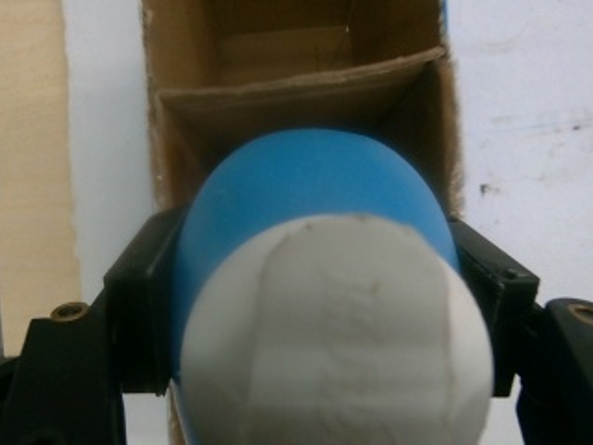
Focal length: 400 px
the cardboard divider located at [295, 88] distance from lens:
13.4cm
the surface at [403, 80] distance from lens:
14.1cm
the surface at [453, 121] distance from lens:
13.1cm
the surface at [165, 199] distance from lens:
12.1cm
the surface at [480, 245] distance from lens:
9.3cm
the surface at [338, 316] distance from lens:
5.9cm
